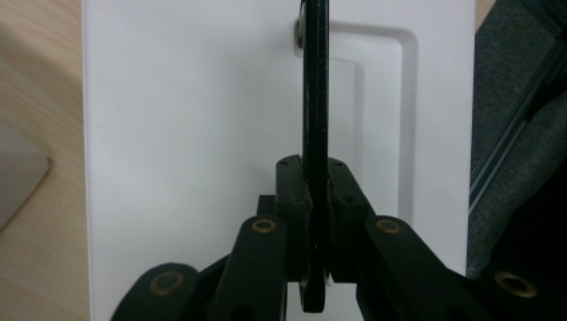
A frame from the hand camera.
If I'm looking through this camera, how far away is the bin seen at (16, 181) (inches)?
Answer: 7 in
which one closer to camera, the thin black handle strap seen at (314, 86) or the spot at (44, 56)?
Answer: the thin black handle strap seen at (314, 86)
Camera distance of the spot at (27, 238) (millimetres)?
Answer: 211 mm
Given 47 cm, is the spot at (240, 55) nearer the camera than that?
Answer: yes
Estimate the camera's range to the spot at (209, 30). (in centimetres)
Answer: 20 cm
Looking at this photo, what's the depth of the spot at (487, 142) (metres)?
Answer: 0.99 m
